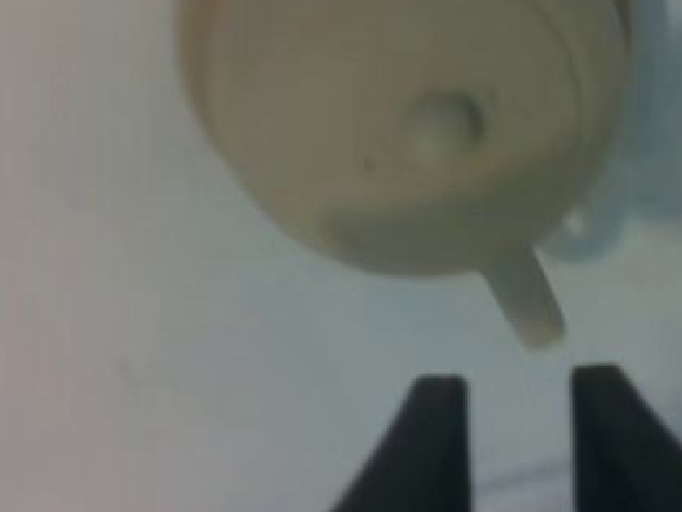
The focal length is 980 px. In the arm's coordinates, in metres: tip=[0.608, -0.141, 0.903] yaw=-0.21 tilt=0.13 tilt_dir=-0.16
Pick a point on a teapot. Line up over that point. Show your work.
Teapot: at (412, 81)
Where the gripper would land: (423, 173)
Error right in the picture ≈ -0.002 m
Error up in the picture ≈ 0.018 m
Picture right, in the arm's axes = (cos(yaw), sin(yaw)) = (cos(-0.21), sin(-0.21)) = (0.978, -0.208)
Picture up, in the arm's axes = (-sin(yaw), cos(yaw)) = (0.208, 0.978)
Move = error right * picture right + error up * picture up = -0.002 * (0.978, -0.208) + 0.018 * (0.208, 0.978) = (0.002, 0.018) m
New position = tip + move = (0.608, -0.141) + (0.002, 0.018) = (0.610, -0.123) m
Distance to move = sqrt(0.002^2 + 0.018^2) = 0.018 m
Lined up before moving (within 0.02 m)? 0.018 < 0.02, so yes
